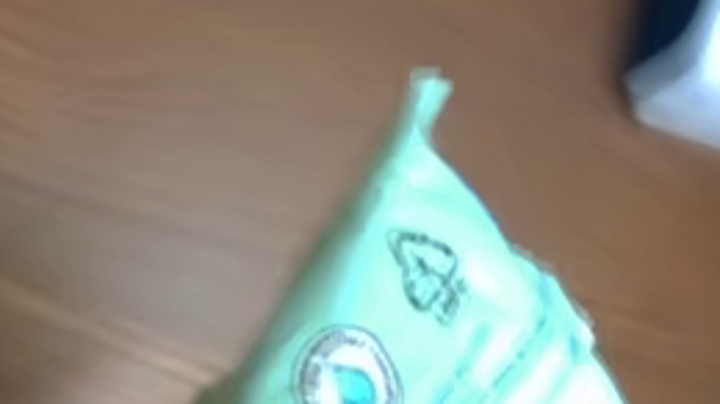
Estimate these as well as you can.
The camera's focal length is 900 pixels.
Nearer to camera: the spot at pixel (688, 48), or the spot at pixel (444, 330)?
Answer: spot at pixel (444, 330)
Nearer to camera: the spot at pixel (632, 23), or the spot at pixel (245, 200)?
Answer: spot at pixel (245, 200)
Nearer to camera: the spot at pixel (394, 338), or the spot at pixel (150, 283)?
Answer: spot at pixel (394, 338)
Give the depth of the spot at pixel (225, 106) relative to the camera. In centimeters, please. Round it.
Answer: 43
